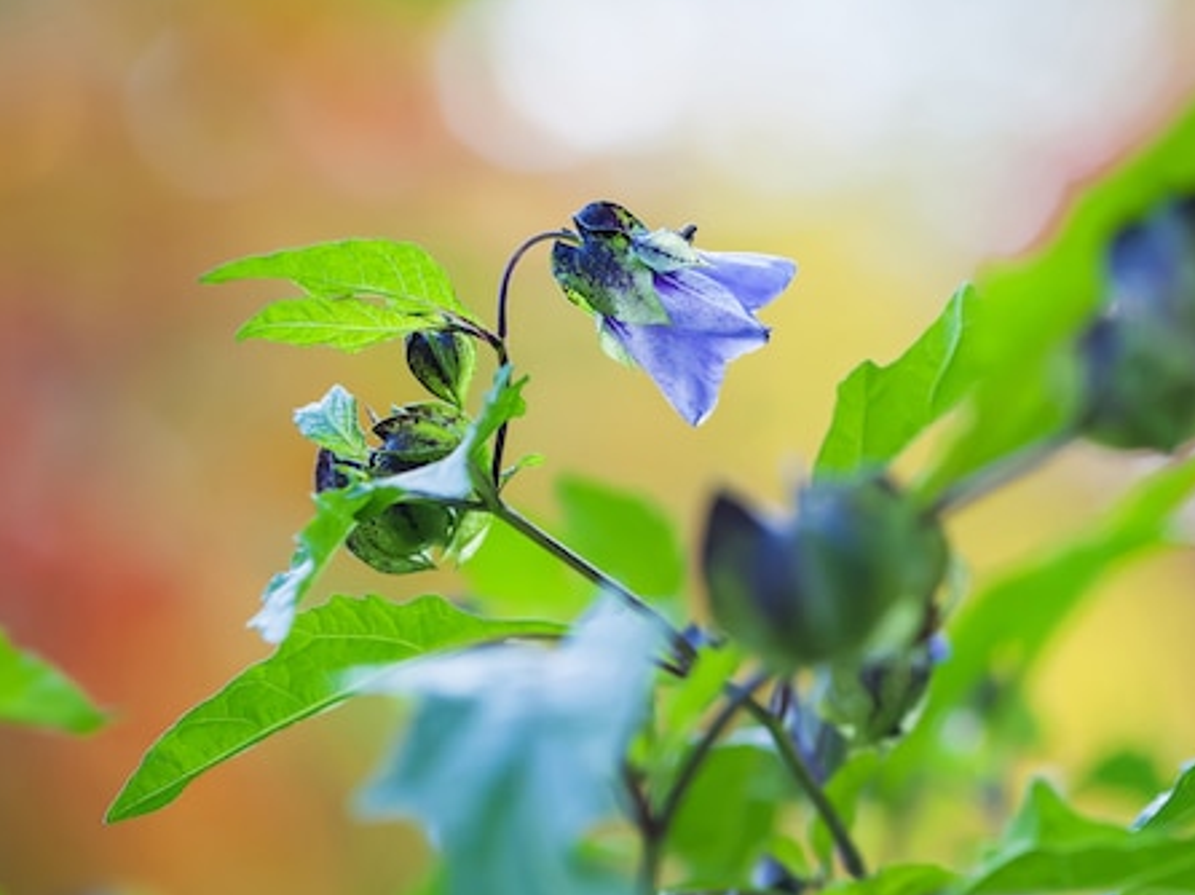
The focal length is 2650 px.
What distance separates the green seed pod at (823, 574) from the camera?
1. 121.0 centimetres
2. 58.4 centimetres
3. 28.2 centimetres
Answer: 3.
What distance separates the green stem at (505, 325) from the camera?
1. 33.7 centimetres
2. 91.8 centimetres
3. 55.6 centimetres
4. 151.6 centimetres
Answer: 1.
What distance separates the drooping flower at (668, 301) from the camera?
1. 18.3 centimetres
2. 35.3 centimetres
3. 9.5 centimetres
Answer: 2.
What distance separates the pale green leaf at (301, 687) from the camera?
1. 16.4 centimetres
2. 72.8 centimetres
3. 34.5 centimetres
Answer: 3.
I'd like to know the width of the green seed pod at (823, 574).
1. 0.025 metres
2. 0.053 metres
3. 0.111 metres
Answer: 1.
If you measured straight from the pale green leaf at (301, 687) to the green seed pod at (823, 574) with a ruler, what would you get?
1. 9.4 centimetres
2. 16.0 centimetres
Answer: 1.
